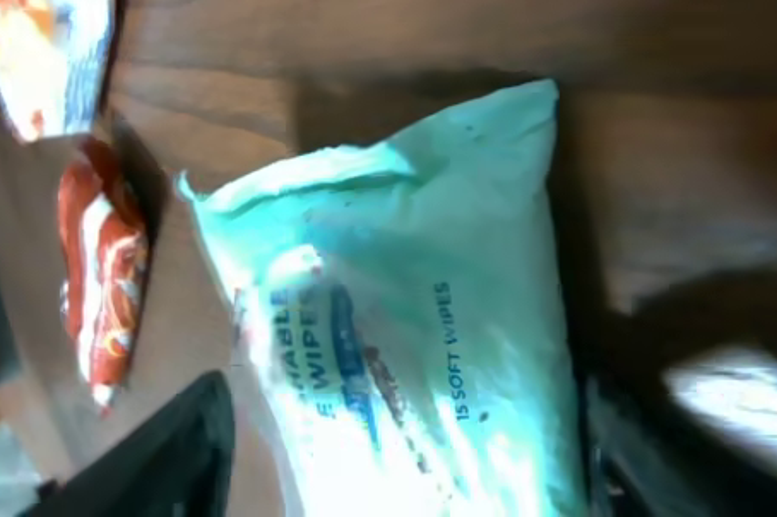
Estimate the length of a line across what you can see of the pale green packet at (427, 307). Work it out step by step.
True span ≈ 5.2 cm
Opposite edges: (237, 320), (560, 298)
Span in the image = √((560 - 237)² + (320 - 298)²) = 324 px
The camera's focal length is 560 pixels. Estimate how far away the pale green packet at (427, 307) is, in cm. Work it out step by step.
Distance = focal length × true span / span in the image = 560 × 5.2 / 324 = 9.0 cm
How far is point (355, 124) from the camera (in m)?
0.12
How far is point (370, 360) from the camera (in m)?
0.08
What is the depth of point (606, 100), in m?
0.08
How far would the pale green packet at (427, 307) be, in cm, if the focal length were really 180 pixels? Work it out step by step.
Distance = focal length × true span / span in the image = 180 × 5.2 / 324 = 2.9 cm
